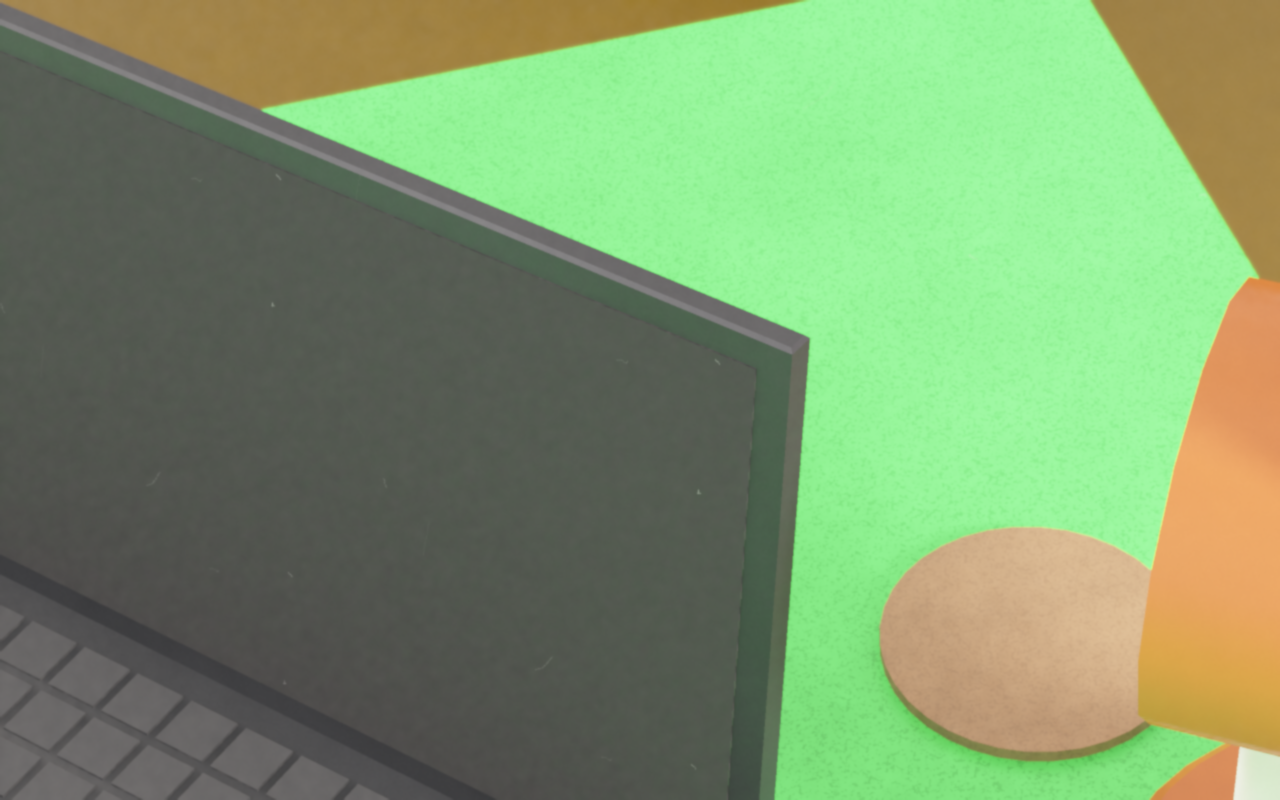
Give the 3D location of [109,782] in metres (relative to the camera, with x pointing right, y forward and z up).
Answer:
(-0.143, 1.014, -0.103)

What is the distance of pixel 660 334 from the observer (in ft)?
2.854

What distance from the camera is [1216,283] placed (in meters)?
1.163

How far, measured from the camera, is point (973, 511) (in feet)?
3.591

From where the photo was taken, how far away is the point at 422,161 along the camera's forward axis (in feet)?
3.997

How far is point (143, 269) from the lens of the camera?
0.965 metres

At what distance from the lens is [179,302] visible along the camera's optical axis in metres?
0.963

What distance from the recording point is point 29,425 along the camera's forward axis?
1.027 m

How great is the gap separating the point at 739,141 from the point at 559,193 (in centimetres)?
6.3

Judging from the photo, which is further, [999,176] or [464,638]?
[999,176]

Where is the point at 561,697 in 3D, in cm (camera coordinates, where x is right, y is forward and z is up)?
(-2.0, 95.7, -7.6)

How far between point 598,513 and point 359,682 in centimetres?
11.9

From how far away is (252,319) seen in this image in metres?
0.950

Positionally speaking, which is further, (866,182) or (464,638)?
(866,182)

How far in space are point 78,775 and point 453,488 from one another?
0.500 ft

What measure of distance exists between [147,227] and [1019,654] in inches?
10.79

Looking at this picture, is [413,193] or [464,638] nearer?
[413,193]

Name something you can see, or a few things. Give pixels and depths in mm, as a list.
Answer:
- coaster (1020, 643): 1051 mm
